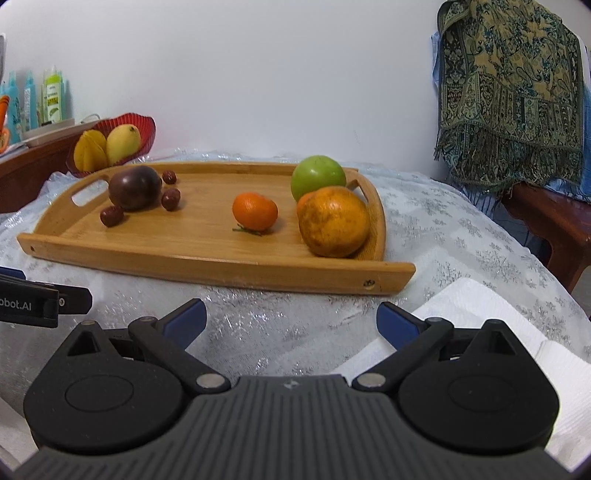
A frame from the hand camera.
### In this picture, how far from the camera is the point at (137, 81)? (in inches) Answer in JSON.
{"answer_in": 23.7}

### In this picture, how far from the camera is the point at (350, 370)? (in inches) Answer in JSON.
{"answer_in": 5.4}

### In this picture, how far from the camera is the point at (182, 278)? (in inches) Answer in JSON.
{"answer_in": 7.4}

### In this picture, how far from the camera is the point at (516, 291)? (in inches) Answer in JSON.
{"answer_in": 7.8}

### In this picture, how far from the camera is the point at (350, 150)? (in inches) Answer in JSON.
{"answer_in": 27.2}

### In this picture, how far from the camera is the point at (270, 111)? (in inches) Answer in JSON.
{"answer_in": 25.7}

